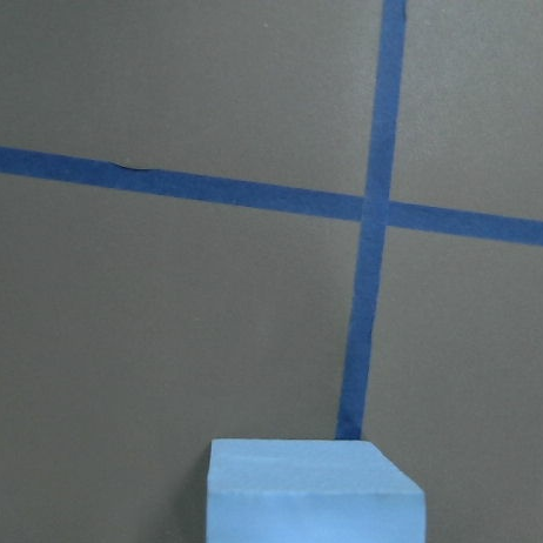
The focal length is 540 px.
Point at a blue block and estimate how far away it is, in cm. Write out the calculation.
Pixel: (290, 502)
Edges: (208, 501), (423, 501)
Span in pixels = 423 - 208 = 215 px
Physical span ~ 5.6 cm
Depth = focal length * physical span / span in pixels = 540 * 5.6 / 215 = 14.1 cm
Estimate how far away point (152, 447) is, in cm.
20.0
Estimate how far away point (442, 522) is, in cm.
20.4
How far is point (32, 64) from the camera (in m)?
0.21
